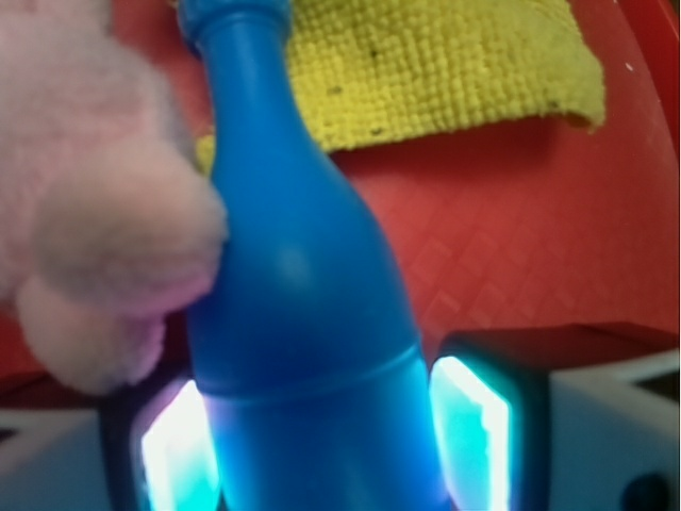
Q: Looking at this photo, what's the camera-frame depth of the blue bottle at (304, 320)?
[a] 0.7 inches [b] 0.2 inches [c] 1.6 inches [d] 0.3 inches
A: [c]
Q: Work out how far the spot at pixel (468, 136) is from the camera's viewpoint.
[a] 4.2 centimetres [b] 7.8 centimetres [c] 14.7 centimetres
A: [b]
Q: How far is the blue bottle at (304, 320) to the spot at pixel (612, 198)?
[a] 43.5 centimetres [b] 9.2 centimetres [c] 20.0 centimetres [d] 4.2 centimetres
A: [b]
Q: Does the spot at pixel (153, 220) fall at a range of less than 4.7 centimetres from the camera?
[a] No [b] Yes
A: [b]
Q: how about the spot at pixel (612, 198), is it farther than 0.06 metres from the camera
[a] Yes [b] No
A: [a]
